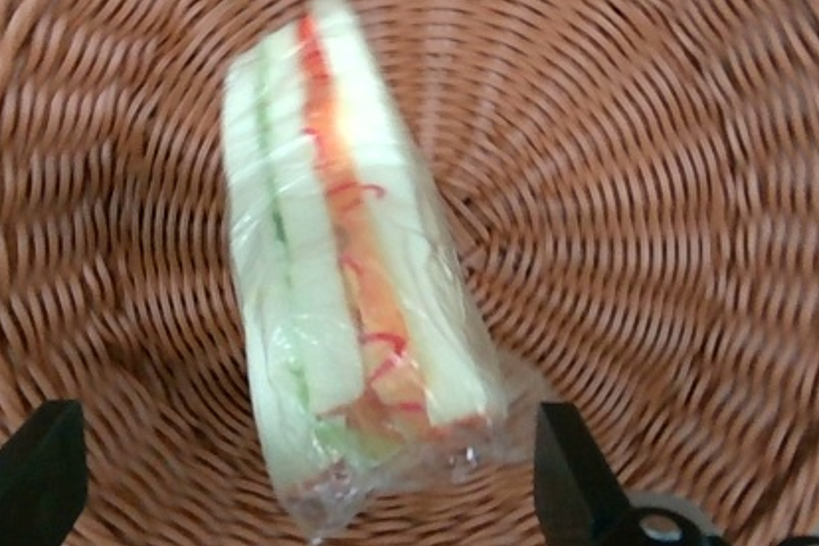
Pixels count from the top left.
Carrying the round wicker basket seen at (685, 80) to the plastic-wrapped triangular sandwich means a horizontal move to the left in the frame.
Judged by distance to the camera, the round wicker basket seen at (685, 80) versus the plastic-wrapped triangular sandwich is farther.
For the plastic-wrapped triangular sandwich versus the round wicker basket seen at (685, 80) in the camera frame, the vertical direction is down.
